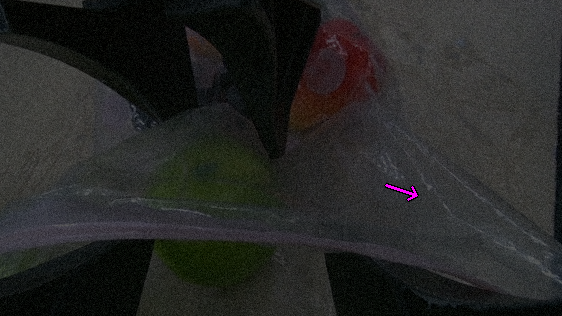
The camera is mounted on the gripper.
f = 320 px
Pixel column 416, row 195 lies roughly 4.6 inches from the fingertips.
